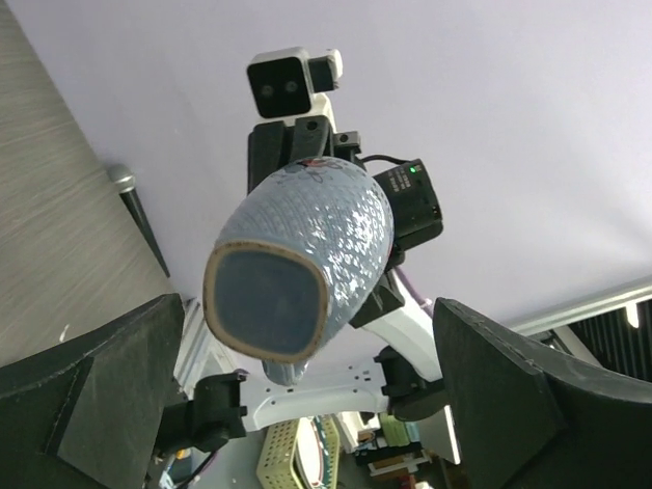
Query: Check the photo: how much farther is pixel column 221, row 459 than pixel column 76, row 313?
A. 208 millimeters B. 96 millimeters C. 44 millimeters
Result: A
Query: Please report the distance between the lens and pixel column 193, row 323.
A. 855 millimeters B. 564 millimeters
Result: A
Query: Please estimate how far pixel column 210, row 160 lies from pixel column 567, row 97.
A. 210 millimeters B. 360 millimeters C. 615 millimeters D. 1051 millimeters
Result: C
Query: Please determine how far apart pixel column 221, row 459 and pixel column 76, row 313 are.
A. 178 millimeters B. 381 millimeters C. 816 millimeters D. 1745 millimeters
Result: B
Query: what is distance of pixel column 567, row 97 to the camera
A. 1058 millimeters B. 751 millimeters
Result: B
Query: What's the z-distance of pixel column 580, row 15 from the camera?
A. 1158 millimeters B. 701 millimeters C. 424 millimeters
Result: B
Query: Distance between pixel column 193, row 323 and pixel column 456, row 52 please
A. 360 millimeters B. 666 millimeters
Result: B
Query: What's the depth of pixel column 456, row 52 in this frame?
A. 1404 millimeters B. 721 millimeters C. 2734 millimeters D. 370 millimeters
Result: B
